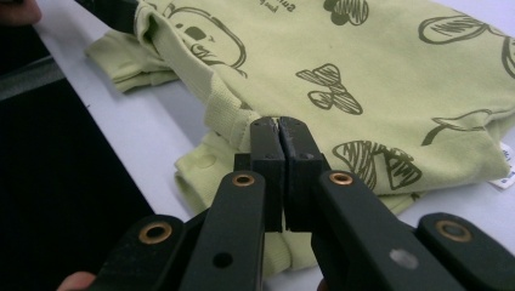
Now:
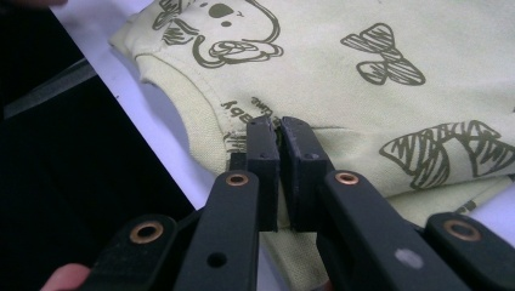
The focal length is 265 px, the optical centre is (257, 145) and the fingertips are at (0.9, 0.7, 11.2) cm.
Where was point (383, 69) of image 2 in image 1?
[330, 98]
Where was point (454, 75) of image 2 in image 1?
[384, 110]
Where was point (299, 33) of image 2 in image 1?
[262, 63]
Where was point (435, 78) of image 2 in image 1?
[370, 110]
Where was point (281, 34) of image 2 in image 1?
[246, 61]
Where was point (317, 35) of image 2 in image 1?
[277, 67]
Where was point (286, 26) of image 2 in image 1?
[251, 54]
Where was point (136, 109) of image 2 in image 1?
[107, 120]
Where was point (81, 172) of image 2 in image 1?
[37, 177]
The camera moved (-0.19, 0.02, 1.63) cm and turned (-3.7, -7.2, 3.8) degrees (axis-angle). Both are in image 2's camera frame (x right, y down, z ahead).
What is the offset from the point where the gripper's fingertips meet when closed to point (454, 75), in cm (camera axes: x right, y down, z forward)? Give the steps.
In image 1: (384, 110)
Lens distortion: small
Without the rotation = (384, 110) rotated by (3.7, 7.2, -3.8) degrees = (426, 79)
Shift in x = 426 - 454 = -28 px
Pixels from centre = 426 - 257 = 169 px
Depth = (focal length × move right - pixels from centre × move ahead) / shift = (265 × (-0.19) - 169 × 1.63) / (-28) = (-50.35 - 275.47) / (-28) = -325.82 / (-28) = 11.6 cm
Right of the camera ≈ 8.8 cm
Down from the camera ≈ -3.1 cm
Offset = (right, down, depth) - fingertips = (8.8, -3.1, 11.6) - (0.9, 0.7, 11.2) = (7.9, -3.8, 0.4) cm
Would the fingertips close on that exact spot? no
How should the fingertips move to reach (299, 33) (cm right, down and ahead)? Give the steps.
In image 1: (262, 63)
Lens distortion: small
Without the rotation = (262, 63) rotated by (3.7, 7.2, -3.8) degrees = (290, 42)
Shift in x = 290 - 299 = -9 px, too small to triangulate
Depth by eye ≈ 13.5 cm
Right of the camera = (x - centre x) × depth / focal length = (299 - 257) × 13.5 / 265 = 2.1 cm
Down from the camera = (y - centre y) × depth / focal length = (33 - 145) × 13.5 / 265 = -5.7 cm
Offset = (right, down, depth) - fingertips = (2.1, -5.7, 13.5) - (0.9, 0.7, 11.2) = (1.2, -6.4, 2.3) cm
Would the fingertips close on that exact spot? no
